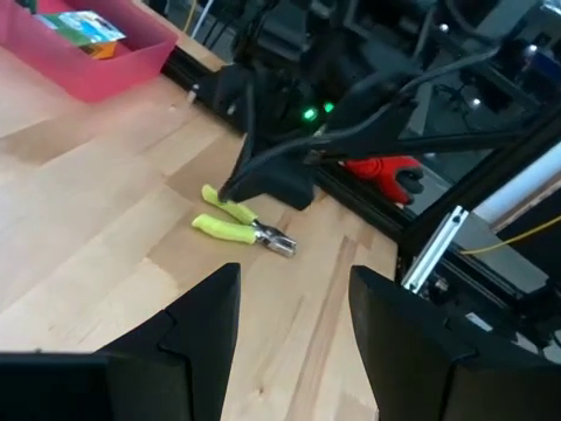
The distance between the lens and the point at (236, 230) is 0.435 meters.
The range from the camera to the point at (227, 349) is 0.086 meters.
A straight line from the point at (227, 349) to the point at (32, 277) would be 0.281 meters long.
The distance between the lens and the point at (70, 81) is 0.446 meters.
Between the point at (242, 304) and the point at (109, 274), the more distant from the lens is the point at (242, 304).
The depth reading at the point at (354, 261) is 0.537 meters.
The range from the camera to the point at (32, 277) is 0.293 meters.
